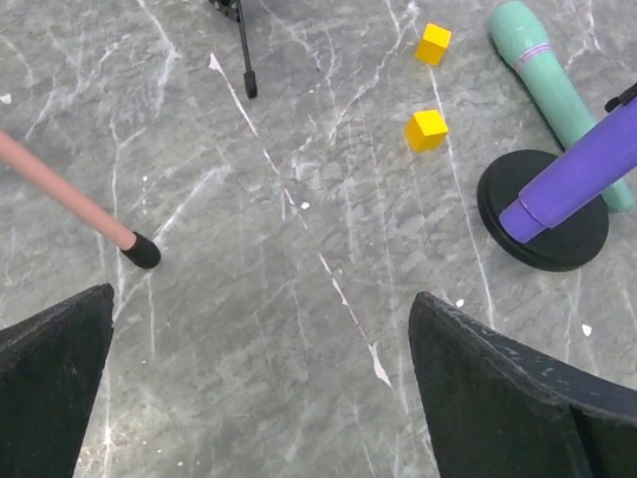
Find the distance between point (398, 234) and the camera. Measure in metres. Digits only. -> 0.420
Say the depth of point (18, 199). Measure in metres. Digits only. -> 0.361
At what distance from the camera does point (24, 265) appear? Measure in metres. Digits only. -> 0.341
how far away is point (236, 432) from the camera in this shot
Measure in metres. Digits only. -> 0.326
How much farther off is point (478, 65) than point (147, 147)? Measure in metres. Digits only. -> 0.129
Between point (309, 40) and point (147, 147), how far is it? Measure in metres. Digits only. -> 0.199
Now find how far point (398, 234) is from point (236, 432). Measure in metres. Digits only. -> 0.197
